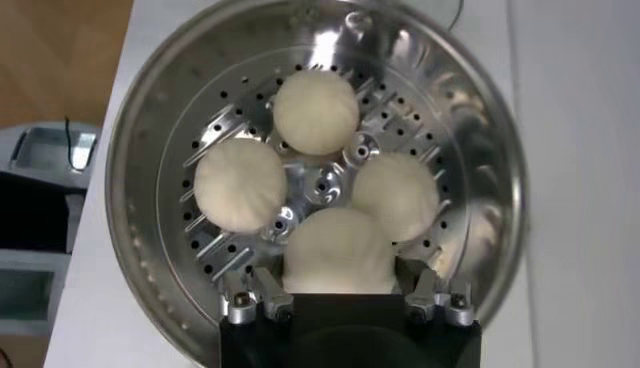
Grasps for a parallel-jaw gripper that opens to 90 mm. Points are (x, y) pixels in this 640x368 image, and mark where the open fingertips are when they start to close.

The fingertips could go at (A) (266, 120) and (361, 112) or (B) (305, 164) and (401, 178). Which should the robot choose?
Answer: A

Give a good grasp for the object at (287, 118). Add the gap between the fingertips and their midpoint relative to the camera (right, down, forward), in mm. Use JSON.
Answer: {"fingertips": [[266, 106], [364, 126]], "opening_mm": 90, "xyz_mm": [-7, -62, 296]}

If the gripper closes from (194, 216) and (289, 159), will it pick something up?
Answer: Yes

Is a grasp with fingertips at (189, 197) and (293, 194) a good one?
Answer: Yes

